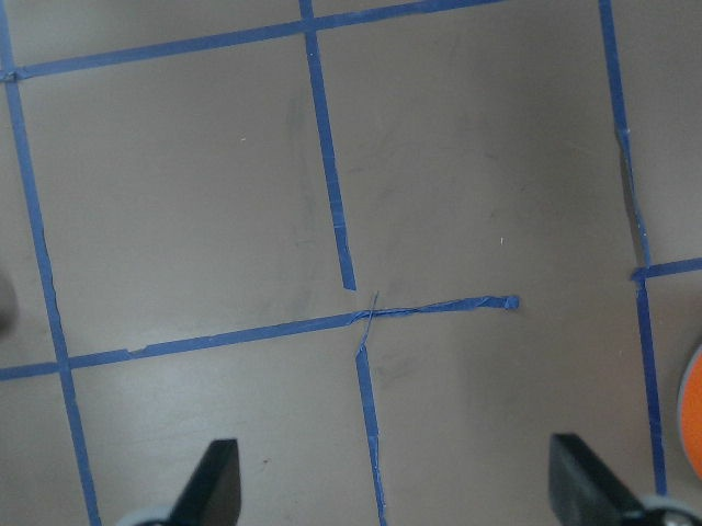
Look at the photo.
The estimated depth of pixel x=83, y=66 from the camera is 40.1 cm.
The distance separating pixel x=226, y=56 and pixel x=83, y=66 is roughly 11.3 cm.
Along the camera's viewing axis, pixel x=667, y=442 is 42.6 cm out.
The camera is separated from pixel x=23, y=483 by 42.3 cm.
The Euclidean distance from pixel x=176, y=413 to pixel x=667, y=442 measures 41.1 cm.
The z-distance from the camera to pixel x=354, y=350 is 41.8 cm.
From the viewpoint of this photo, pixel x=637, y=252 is 41.5 cm away.
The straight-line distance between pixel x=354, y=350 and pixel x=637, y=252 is 24.4 cm.
